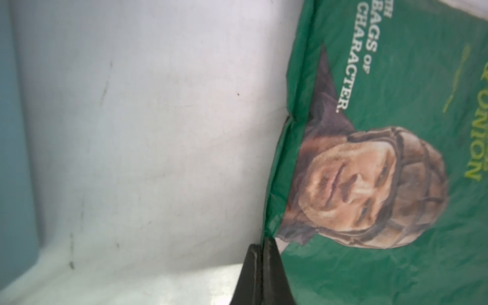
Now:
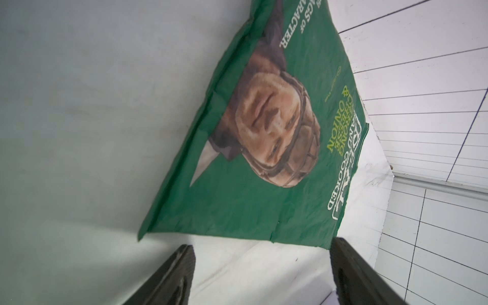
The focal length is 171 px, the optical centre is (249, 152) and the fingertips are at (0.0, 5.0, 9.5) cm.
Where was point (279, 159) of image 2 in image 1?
[376, 218]
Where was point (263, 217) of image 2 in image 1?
[367, 291]
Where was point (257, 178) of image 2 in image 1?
[345, 248]
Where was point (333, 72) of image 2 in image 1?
[452, 65]
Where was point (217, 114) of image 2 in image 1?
[278, 215]
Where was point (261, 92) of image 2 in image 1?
[328, 169]
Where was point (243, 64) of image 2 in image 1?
[294, 158]
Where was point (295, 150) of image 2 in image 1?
[400, 200]
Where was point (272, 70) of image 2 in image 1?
[334, 143]
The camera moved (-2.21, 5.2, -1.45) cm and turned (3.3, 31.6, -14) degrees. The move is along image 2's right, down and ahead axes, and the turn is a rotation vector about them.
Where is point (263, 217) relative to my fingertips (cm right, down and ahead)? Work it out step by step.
Match in image 1: (367, 291)
Lens distortion: small
With the camera's turn undone = (367, 291) rotated by (-3.3, -31.6, 14) degrees = (229, 298)
Shift in y = 298 - 217 = 81 px
Pixels from centre = 298 - 152 = 146 px
Depth = (focal length * move down - pixels from centre * move ahead) / shift = (171 * 5.2 - 146 * (-1.45)) / 81 = (889.2 - (-211.7)) / 81 = 1100.9 / 81 = 13.6 cm
Right of the camera: about 1.0 cm
Down from the camera: about 4.8 cm
From the fingertips = (right, down, depth) - fingertips = (1.0, 4.8, 13.6) - (0.0, 5.0, 9.5) = (1.0, -0.2, 4.1) cm
Between the fingers? no
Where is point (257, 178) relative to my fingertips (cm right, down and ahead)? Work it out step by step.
Match in image 1: (345, 248)
Lens distortion: small
With the camera's turn undone = (345, 248) rotated by (-3.3, -31.6, 14) degrees = (220, 259)
Shift in y = 259 - 178 = 81 px
Pixels from centre = 259 - 152 = 107 px
Depth = (focal length * move down - pixels from centre * move ahead) / shift = (171 * 5.2 - 107 * (-1.45)) / 81 = (889.2 - (-155.15)) / 81 = 1044.35 / 81 = 12.9 cm
Right of the camera = (x - centre x) * depth / focal length = (257 - 249) * 12.9 / 171 = 0.6 cm
Down from the camera = (y - centre y) * depth / focal length = (178 - 152) * 12.9 / 171 = 2.0 cm
From the fingertips = (right, down, depth) - fingertips = (0.6, 2.0, 12.9) - (0.0, 5.0, 9.5) = (0.6, -3.0, 3.4) cm
Between the fingers? no
